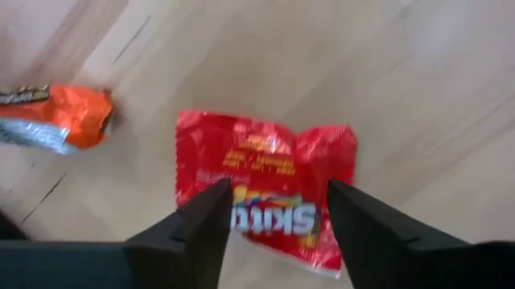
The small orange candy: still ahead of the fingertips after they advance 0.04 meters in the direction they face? nope
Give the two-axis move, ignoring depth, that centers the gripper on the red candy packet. 0.007 meters to the left and 0.013 meters up.
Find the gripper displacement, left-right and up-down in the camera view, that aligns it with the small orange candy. Needs 0.104 meters to the left and 0.025 meters up to point at the small orange candy.
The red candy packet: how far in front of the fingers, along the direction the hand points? Something like 0.008 meters.
